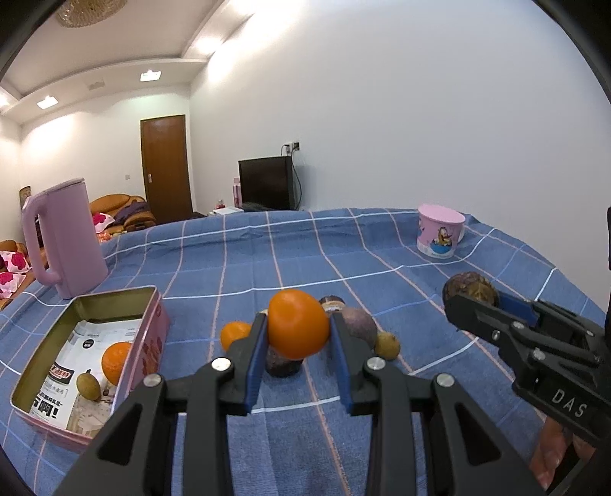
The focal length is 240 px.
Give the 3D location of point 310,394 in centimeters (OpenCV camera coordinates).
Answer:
(0.9, 10.7, 16.6)

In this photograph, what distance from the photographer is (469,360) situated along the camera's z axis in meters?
0.169

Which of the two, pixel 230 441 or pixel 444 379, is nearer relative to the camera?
pixel 444 379

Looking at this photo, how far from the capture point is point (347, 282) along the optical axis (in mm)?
328

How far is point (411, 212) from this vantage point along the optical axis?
49.1 centimetres

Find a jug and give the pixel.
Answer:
[65, 237]

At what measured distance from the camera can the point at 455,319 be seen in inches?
4.35

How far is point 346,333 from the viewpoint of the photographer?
0.325ft

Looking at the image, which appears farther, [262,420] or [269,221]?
[269,221]

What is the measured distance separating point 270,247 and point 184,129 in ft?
14.521

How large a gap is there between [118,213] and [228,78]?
2395 mm

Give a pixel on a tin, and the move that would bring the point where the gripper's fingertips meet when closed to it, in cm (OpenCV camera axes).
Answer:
(145, 336), offset (-14.0, 3.4, 4.3)

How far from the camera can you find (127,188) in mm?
3117

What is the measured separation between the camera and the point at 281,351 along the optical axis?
108 mm

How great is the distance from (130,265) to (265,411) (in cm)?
41.5

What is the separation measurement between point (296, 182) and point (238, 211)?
69.4 centimetres

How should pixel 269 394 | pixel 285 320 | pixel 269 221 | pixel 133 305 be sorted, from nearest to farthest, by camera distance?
1. pixel 285 320
2. pixel 269 394
3. pixel 133 305
4. pixel 269 221

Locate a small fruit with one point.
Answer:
[89,386]

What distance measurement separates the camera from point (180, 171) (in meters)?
3.721

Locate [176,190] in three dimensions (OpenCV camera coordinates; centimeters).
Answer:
(-228.4, -132.0, 378.7)

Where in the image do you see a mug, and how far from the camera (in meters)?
[439, 237], 0.379 meters
